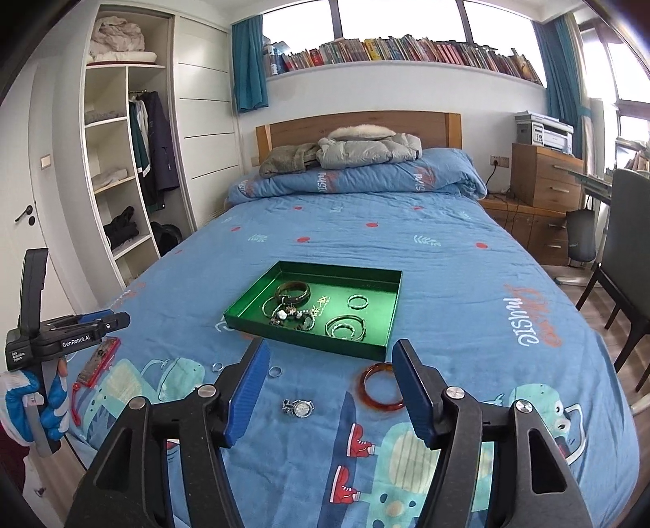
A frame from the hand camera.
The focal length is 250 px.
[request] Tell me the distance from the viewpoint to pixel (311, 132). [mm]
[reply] 1643 mm
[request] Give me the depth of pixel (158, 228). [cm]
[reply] 134.2 cm
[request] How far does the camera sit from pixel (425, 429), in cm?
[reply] 6.7 cm
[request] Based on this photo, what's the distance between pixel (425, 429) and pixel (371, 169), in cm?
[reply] 139.0 cm
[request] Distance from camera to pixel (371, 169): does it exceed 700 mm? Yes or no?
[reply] yes
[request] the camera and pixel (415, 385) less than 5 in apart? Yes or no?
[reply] yes
